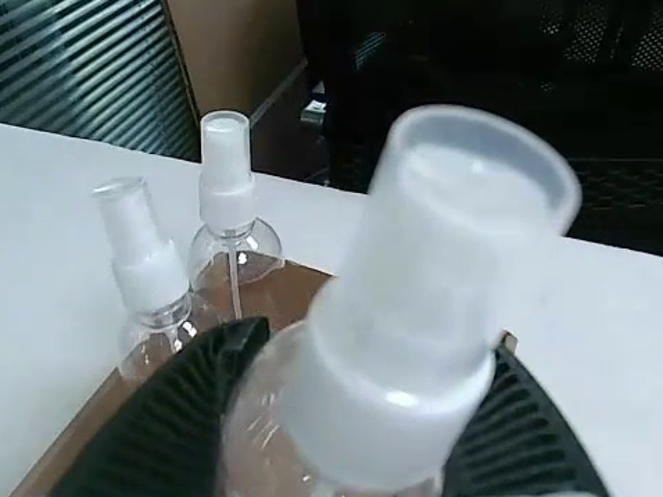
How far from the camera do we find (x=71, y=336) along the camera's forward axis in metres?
0.35

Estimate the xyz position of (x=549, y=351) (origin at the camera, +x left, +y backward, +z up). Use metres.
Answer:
(-0.115, -0.335, -0.055)

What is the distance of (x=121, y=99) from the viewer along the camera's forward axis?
112.7 centimetres

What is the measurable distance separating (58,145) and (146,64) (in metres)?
0.74

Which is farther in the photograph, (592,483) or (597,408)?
(597,408)

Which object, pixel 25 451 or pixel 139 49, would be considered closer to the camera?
pixel 25 451

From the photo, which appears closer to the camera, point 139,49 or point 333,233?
point 333,233

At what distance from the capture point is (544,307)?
1.168ft

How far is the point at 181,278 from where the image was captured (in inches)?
9.30

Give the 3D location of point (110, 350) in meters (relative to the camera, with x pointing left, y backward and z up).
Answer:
(0.119, -0.342, -0.055)

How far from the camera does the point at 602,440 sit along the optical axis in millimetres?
298

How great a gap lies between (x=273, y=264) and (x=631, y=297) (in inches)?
8.38

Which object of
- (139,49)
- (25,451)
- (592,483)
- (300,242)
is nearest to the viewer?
(592,483)

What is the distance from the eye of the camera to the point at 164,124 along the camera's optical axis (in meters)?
1.25

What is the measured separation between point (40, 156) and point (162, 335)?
0.29m

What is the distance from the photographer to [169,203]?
1.404ft

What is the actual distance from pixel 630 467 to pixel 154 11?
3.636ft

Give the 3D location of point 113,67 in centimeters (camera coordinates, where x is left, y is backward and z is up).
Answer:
(37.8, -109.0, 31.4)

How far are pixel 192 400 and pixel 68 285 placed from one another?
12.06 inches

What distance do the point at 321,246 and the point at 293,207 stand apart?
4.3 centimetres

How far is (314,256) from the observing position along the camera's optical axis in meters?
0.39

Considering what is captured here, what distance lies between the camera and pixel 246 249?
264 mm

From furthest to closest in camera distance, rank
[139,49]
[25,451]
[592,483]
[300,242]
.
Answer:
1. [139,49]
2. [300,242]
3. [25,451]
4. [592,483]
